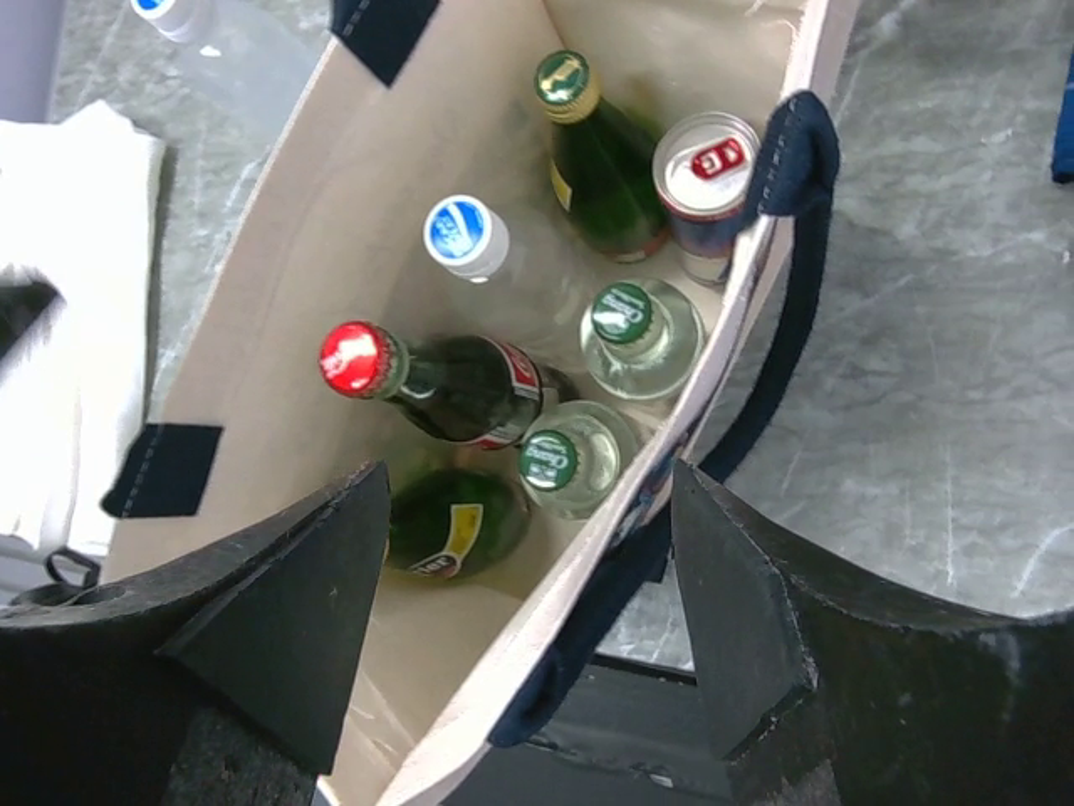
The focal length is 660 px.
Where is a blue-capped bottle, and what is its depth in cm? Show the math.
Location: (521, 284)
Edge pixels: (486, 335), (540, 217)
Apparent size = √((540 − 486)² + (335 − 217)²) = 130 px
Actual size ≈ 6.2 cm
Depth = focal length × actual size / apparent size = 660 × 6.2 / 130 = 31.5 cm
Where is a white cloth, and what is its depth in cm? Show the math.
Location: (79, 180)
Edge pixels: (82, 111), (82, 549)
Apparent size = 549 − 111 = 438 px
Actual size ≈ 38.4 cm
Depth = focal length × actual size / apparent size = 660 × 38.4 / 438 = 57.9 cm
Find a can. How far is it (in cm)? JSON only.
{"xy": [707, 155], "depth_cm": 31.8}
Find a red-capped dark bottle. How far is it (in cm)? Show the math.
Location: (472, 390)
Edge pixels: (433, 435), (458, 336)
Apparent size = √((458 − 433)² + (435 − 336)²) = 102 px
Actual size ≈ 4.8 cm
Depth = focal length × actual size / apparent size = 660 × 4.8 / 102 = 31.1 cm
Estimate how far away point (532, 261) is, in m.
0.30
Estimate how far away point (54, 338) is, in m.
0.58
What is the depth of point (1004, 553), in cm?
38.2
